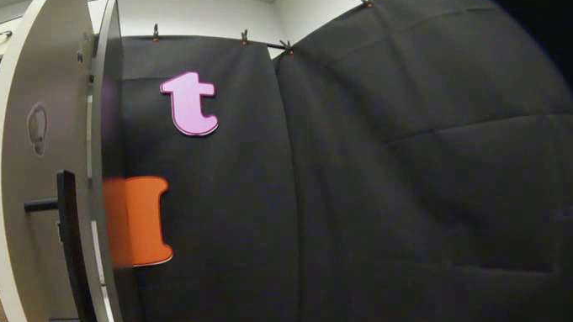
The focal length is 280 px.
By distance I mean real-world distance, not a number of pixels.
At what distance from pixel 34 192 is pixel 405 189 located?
0.773 metres

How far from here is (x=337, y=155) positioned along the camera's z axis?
35.69 inches

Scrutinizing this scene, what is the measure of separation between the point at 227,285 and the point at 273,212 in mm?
308

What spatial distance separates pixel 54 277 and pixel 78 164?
0.192 metres

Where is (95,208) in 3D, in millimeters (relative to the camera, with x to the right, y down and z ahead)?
(-258, 63, 292)

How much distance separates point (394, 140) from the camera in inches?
29.82

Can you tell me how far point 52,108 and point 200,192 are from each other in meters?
0.614

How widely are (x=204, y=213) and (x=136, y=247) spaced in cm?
23.1

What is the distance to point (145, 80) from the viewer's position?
78.7cm

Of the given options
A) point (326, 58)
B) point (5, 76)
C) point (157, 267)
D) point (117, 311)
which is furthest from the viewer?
point (326, 58)

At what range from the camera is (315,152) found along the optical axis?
97.8cm

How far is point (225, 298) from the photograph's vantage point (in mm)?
696

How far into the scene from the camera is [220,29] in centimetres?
125.7

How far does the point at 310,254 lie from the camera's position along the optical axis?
34.69 inches

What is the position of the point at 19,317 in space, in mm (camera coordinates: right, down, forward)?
(-145, 93, 66)

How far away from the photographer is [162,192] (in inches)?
27.23

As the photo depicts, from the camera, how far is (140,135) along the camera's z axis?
71.3 cm

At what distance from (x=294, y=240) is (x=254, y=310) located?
0.296 metres

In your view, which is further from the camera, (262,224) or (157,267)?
(262,224)

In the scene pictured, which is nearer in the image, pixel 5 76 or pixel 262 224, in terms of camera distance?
pixel 5 76

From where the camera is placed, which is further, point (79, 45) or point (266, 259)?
point (266, 259)

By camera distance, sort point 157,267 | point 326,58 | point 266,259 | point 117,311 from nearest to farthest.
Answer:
point 117,311
point 157,267
point 266,259
point 326,58

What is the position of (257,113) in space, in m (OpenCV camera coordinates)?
(-0.097, -0.199, 0.986)
